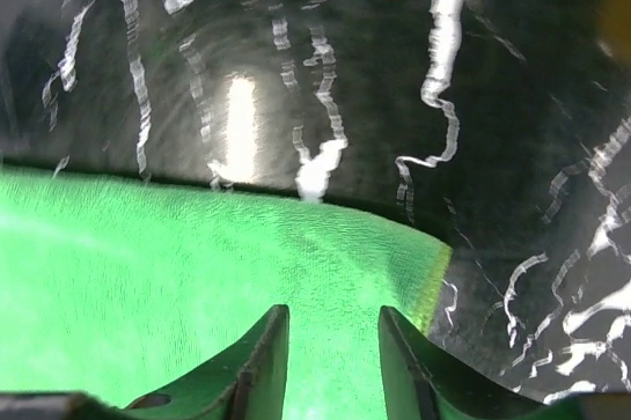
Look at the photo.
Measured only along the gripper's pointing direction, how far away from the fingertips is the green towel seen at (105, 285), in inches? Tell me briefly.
About 1.3 inches along the axis.
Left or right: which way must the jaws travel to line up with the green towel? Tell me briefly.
From what I can see, left.
